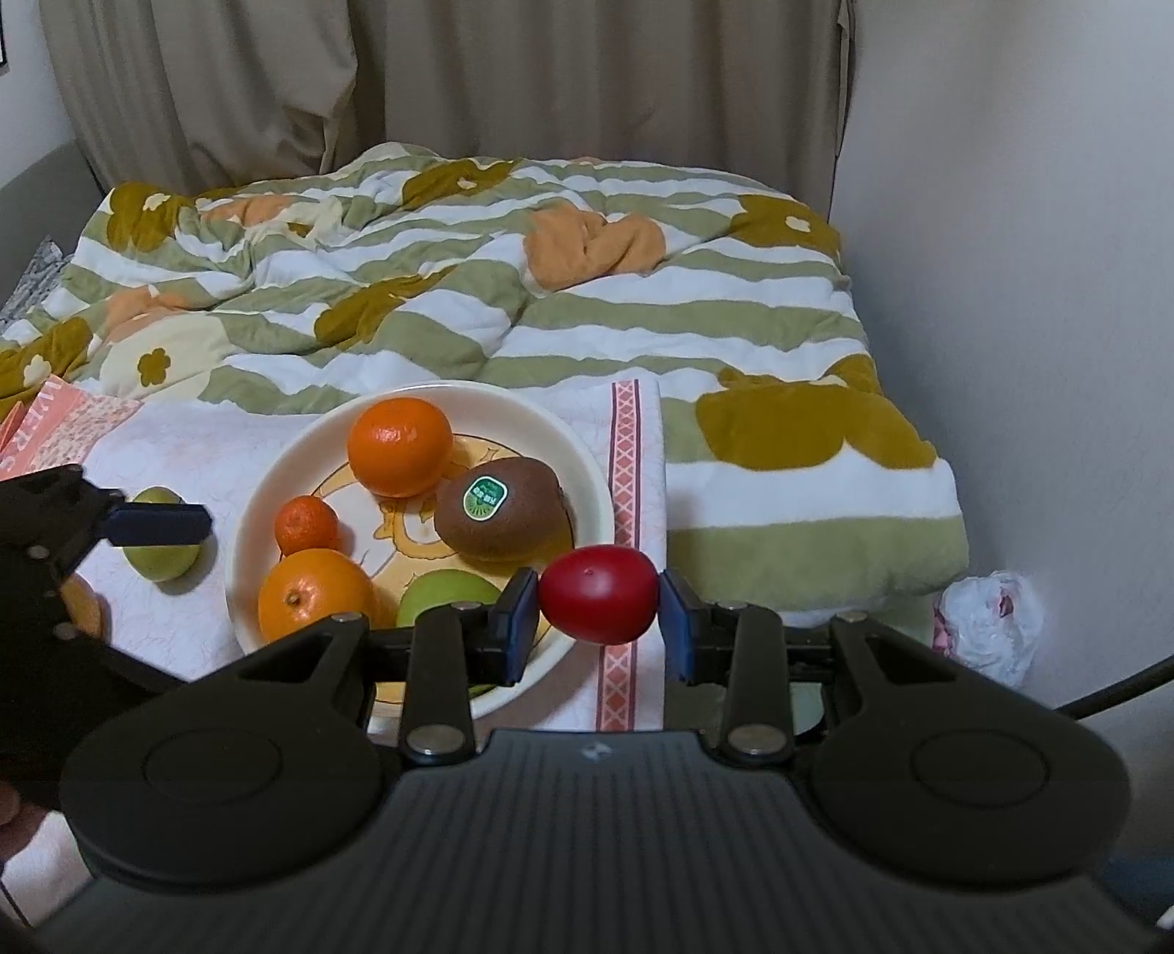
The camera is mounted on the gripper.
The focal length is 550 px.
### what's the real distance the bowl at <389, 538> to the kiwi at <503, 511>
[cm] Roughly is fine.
8 cm

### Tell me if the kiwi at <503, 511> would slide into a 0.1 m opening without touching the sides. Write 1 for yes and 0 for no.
1

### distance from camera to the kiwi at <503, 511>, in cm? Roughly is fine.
24 cm

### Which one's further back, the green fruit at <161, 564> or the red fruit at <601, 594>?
the green fruit

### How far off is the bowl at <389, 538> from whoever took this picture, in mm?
277 mm

